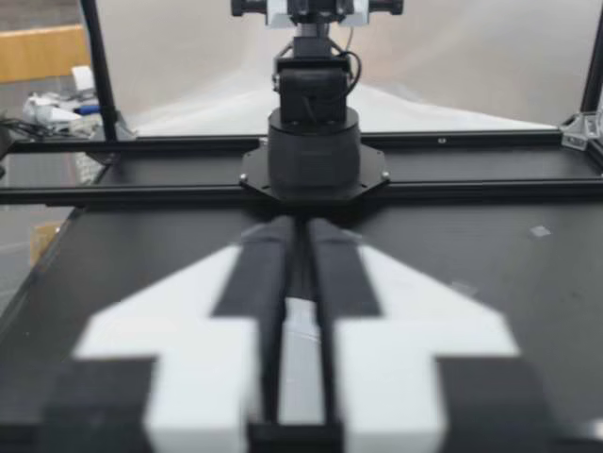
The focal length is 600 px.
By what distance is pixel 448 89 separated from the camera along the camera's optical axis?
3.421 feet

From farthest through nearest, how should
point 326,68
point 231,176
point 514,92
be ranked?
1. point 514,92
2. point 231,176
3. point 326,68

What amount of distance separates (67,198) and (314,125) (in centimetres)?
33.5

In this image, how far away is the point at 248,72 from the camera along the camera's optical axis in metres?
1.060

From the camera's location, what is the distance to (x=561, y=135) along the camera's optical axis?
93.3cm

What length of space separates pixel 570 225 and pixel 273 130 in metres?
0.381

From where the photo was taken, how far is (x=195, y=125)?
1.012 meters

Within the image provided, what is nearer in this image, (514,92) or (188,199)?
(188,199)

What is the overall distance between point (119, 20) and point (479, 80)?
596mm

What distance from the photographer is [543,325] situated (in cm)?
56.8

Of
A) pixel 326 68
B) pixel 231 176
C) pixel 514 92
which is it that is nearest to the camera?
pixel 326 68

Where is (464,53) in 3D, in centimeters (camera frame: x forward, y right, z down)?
(100.3, 27.6, -30.4)

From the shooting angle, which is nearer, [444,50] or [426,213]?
[426,213]

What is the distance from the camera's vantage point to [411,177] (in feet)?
2.749

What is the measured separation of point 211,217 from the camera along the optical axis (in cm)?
75.2

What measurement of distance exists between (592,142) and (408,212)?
354mm

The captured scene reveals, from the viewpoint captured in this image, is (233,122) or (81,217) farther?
(233,122)

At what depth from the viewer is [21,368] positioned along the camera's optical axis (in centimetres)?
52.5

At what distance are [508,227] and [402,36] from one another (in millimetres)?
467

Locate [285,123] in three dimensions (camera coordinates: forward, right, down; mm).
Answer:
(757, -17, -141)

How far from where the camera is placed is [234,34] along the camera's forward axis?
3.340 ft

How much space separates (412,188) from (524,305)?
9.65 inches

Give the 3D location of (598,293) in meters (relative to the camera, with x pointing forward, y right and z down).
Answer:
(0.610, 0.305, 0.059)
